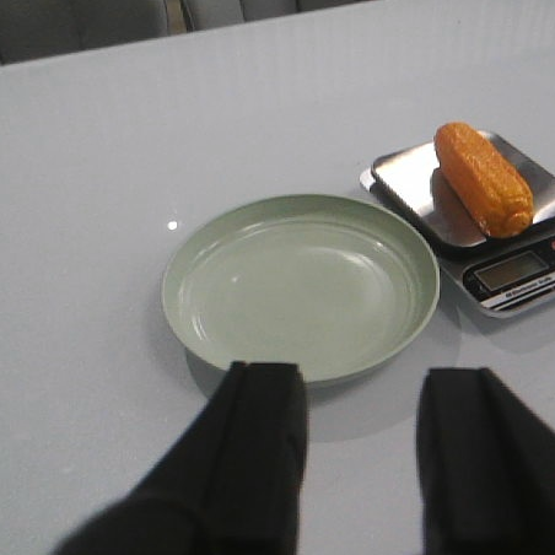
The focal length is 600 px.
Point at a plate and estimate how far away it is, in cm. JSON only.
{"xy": [321, 283], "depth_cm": 46.0}
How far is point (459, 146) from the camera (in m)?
0.485
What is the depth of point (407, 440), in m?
0.367
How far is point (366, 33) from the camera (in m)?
0.863
